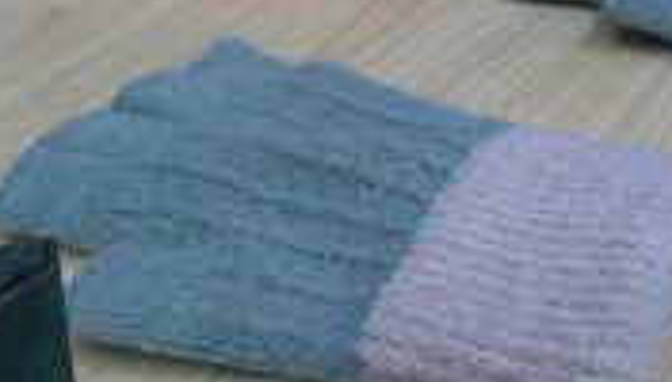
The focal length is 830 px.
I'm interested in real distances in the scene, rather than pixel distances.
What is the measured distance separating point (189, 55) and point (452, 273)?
14.7 centimetres

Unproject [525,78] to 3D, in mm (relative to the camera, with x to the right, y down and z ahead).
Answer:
(57, -33, 247)

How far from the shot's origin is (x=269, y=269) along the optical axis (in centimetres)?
17.3

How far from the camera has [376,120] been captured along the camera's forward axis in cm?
21.0

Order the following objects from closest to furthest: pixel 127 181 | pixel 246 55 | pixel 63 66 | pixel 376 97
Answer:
pixel 127 181, pixel 376 97, pixel 246 55, pixel 63 66

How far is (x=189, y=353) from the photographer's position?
16.4 centimetres

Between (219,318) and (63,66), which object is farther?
(63,66)

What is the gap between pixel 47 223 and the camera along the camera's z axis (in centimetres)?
19.5

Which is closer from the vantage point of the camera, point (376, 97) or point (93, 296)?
point (93, 296)

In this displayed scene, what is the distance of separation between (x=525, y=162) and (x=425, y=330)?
1.93 inches

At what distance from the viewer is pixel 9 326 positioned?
8.3 centimetres

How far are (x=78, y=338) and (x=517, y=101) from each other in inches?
5.34

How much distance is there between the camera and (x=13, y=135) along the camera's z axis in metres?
0.243

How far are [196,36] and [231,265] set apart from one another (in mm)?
130

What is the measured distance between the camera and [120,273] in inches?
6.98

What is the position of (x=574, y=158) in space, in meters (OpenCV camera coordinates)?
(0.052, -0.007, 0.178)

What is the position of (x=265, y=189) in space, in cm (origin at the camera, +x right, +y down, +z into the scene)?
(-1.6, 0.0, 19.2)

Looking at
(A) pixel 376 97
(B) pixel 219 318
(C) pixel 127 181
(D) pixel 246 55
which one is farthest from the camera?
(D) pixel 246 55

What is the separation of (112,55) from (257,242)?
0.407ft

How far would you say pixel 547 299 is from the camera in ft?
0.481

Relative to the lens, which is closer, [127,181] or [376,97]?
[127,181]

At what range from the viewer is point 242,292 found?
0.169 meters

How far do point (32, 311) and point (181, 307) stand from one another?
0.269ft
